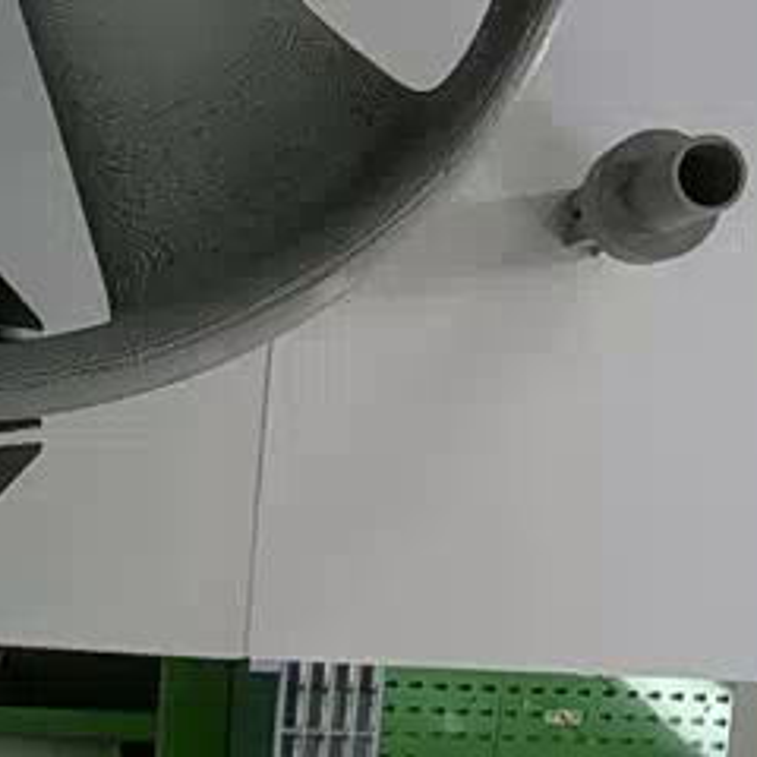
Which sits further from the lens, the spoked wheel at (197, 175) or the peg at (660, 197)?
The peg

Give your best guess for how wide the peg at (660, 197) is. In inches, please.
2.8 inches

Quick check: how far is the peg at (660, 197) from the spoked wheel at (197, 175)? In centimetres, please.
26.9 centimetres

